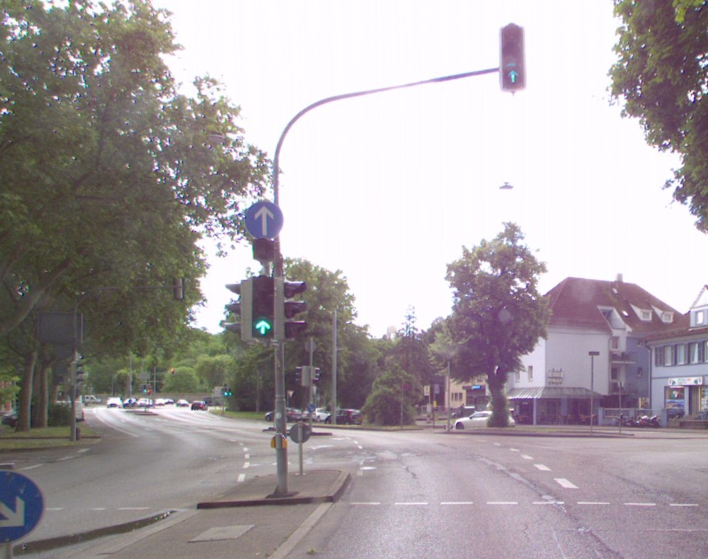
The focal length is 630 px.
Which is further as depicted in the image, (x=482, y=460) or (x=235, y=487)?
(x=482, y=460)

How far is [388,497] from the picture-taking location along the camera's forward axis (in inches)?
394

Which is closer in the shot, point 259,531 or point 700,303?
point 259,531

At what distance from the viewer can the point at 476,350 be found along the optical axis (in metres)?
36.0

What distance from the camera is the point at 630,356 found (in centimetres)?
5511

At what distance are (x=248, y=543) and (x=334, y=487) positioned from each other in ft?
12.5

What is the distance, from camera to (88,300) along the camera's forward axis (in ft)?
116

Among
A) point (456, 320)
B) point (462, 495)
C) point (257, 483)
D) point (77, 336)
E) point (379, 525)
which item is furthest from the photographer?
point (456, 320)

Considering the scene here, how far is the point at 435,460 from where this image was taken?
54.3 feet

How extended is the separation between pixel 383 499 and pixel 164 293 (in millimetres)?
29951

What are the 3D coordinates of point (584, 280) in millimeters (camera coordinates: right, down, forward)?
(22911, -346, 61203)

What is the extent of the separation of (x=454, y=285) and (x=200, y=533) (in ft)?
92.5

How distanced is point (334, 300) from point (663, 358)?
124 feet

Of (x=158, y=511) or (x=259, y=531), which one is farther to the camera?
(x=158, y=511)

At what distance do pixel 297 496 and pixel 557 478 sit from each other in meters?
5.16

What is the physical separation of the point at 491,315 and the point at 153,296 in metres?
17.2

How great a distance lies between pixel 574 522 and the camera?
7.20 metres

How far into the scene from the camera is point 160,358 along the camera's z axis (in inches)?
2293

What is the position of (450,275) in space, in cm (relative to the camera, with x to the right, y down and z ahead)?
(549, -30, 3596)

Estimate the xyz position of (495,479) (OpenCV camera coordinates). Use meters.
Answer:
(2.66, 3.77, 11.61)

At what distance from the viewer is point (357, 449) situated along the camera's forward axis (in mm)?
21570

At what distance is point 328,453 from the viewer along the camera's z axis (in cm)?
2058

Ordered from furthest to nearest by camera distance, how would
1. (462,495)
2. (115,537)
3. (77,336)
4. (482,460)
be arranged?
(77,336), (482,460), (462,495), (115,537)
